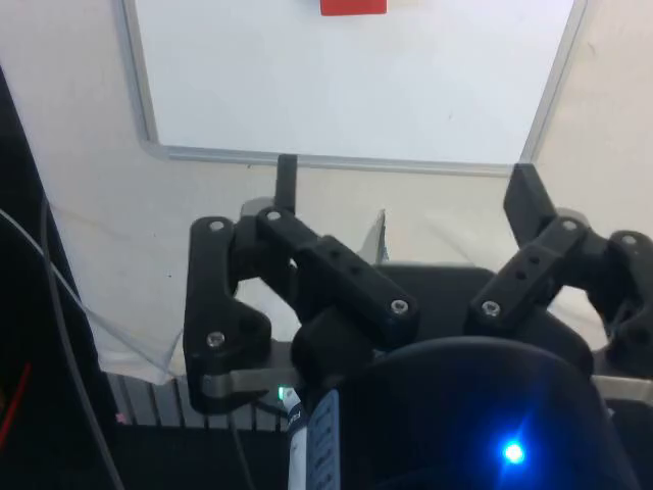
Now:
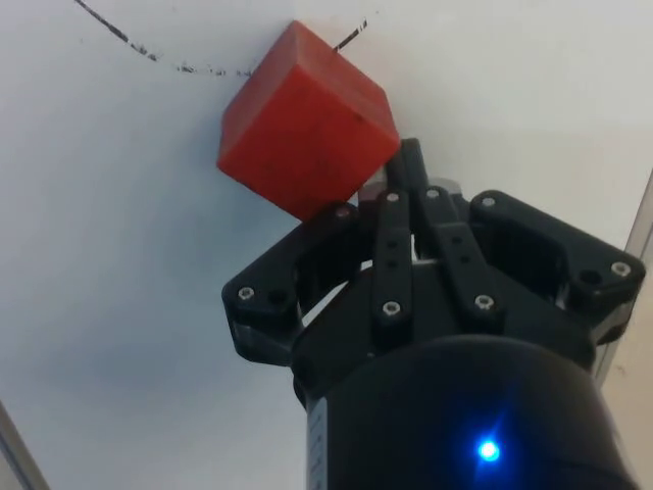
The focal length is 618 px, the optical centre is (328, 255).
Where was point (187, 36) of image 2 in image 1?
out of view
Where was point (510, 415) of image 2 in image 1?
on the gripper
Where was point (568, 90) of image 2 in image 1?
out of view
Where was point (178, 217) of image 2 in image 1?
out of view
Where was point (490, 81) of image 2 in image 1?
out of view
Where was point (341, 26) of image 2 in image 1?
out of view
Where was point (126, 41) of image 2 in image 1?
out of view
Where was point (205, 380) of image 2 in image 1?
out of view
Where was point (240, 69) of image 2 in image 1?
out of view
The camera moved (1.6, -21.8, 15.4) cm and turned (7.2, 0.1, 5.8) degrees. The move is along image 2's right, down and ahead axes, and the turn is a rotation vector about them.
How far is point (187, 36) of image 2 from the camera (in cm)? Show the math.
In image 1: out of view, so can't triangulate
Depth: about 24.4 cm
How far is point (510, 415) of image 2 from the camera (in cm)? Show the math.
In image 1: it moves with the camera, so can't triangulate
Depth: about 10.8 cm
